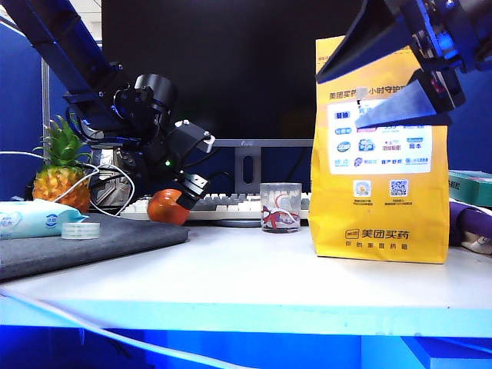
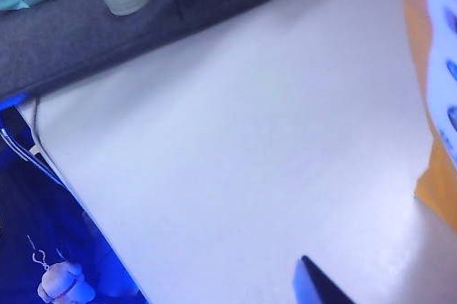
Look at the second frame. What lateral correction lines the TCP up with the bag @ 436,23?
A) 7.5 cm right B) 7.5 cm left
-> A
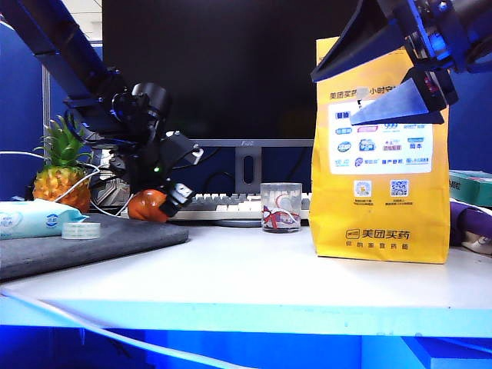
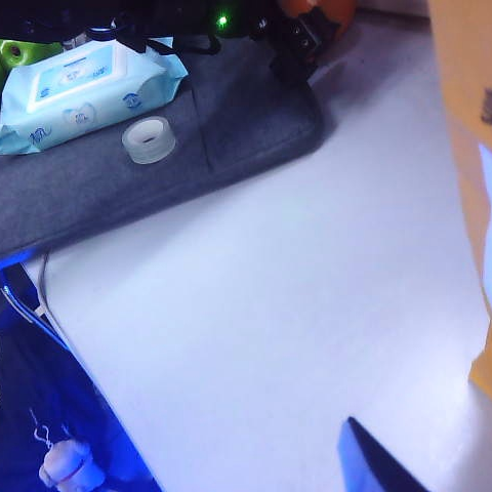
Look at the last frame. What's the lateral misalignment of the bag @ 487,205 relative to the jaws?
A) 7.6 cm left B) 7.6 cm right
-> B
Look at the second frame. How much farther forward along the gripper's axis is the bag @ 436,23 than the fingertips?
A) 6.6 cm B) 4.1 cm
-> B
